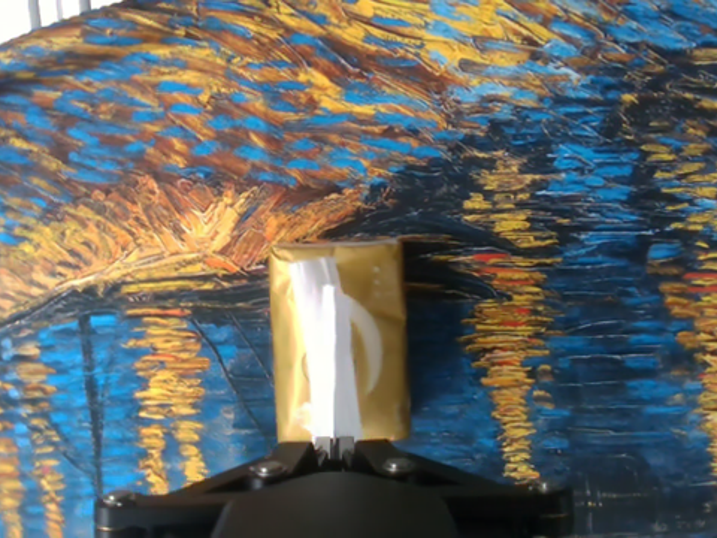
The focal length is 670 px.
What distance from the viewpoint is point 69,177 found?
0.497 m

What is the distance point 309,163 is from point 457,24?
141 mm

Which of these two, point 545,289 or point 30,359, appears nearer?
point 545,289

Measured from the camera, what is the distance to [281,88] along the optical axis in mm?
482

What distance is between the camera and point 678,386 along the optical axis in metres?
0.476

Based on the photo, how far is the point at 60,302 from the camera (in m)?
0.504

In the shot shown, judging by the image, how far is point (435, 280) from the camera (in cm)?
48.3

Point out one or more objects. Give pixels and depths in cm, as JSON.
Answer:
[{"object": "packet", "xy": [378, 336], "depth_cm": 43.3}]

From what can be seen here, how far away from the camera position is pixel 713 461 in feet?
1.565

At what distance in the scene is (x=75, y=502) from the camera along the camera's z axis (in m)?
0.514

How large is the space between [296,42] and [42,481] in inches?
14.98

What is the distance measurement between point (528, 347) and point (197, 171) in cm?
26.9

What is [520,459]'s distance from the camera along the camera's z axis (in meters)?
0.484

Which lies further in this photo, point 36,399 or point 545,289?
point 36,399

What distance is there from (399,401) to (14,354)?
29.6 cm

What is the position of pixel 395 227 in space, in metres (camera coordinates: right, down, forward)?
(0.026, -0.030, 0.484)

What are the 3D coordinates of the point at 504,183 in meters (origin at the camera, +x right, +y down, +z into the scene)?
(0.102, -0.060, 0.476)
